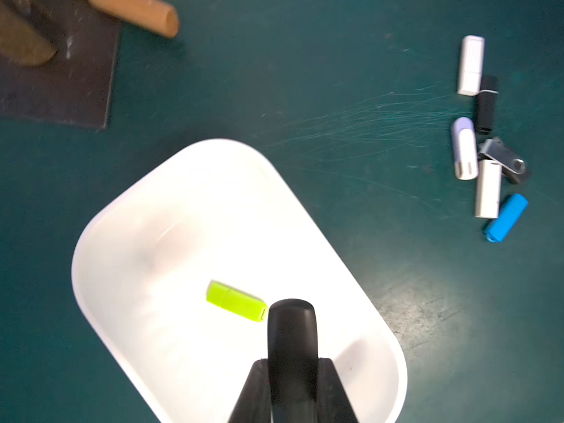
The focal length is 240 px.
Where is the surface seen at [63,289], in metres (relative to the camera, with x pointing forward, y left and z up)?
(0.236, 0.205, -0.069)

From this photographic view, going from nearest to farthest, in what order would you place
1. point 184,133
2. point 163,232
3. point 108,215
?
point 108,215, point 163,232, point 184,133

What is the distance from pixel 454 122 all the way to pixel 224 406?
35.0 cm

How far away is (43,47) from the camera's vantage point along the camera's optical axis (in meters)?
0.227

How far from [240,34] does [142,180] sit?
0.178 m

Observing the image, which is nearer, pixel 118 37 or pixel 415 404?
pixel 415 404

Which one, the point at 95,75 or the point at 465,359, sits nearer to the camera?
the point at 465,359

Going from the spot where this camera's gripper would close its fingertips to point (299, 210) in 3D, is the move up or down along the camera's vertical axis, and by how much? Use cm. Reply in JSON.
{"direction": "up", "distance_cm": 5.4}

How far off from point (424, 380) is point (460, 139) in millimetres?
233

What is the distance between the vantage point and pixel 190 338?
225mm

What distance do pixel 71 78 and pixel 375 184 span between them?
314 millimetres

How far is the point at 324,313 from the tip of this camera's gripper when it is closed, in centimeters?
14.3

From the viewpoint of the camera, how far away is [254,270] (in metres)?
0.230

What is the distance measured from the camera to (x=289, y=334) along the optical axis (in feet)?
0.263

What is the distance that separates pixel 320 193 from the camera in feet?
0.788

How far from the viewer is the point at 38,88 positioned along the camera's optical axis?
0.249 metres

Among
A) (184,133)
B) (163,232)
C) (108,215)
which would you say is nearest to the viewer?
(108,215)

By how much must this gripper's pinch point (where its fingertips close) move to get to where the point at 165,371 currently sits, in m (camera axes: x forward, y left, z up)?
(0.097, 0.098, -0.064)

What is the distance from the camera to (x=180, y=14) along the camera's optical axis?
0.257 m

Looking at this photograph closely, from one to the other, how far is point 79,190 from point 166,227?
101 millimetres

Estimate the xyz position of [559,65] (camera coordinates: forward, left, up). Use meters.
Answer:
(0.245, -0.307, 0.151)

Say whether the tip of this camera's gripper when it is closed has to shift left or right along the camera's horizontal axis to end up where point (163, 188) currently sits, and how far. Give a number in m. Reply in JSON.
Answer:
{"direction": "left", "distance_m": 0.091}

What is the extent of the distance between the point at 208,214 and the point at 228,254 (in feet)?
0.133

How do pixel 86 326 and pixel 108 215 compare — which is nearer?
pixel 108 215

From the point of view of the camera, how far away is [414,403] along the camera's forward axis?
22.1cm

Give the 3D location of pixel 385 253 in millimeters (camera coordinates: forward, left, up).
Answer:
(234, -106, -41)

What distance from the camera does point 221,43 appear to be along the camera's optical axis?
0.254 metres
